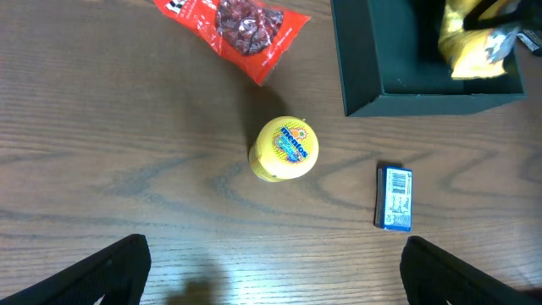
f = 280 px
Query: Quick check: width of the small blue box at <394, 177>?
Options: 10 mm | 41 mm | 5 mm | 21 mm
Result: 41 mm
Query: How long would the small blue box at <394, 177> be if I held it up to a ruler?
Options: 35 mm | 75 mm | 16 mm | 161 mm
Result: 75 mm
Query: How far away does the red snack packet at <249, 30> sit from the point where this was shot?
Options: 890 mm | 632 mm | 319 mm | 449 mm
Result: 319 mm
